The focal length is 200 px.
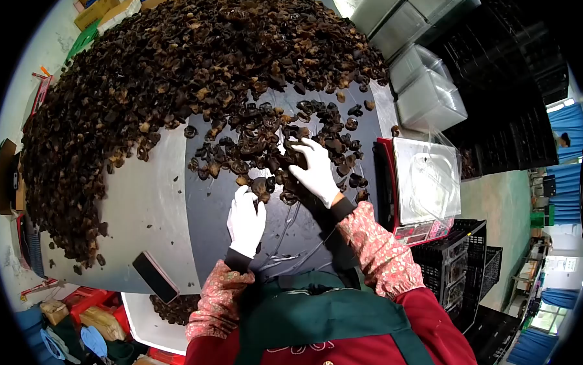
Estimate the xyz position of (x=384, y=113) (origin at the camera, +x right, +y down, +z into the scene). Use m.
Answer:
(0.306, -0.232, 0.576)

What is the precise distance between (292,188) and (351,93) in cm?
36.5

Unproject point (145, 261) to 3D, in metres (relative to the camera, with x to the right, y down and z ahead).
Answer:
(-0.402, 0.208, 0.400)

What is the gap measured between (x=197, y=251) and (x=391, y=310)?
444 millimetres

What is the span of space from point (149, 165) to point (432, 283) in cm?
98.3

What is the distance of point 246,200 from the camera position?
42.2cm

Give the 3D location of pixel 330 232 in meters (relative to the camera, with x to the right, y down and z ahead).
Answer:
(0.104, 0.130, 0.504)

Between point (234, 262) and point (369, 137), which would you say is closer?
point (234, 262)

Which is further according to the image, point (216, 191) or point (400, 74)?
point (400, 74)

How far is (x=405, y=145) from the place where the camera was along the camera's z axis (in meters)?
0.45

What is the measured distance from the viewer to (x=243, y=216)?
410mm

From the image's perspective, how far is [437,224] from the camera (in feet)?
1.59

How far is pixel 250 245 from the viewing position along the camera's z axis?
0.40 meters

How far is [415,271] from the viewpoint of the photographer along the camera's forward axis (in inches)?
11.13

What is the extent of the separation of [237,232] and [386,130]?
1.721 feet

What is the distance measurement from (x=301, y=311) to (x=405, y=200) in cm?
36.6

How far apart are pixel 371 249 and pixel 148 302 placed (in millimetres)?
1135

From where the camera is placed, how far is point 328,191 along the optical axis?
1.347 ft

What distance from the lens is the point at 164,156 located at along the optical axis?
455mm

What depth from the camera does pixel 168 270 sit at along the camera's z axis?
420 mm

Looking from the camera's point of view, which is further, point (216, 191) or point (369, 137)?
point (369, 137)
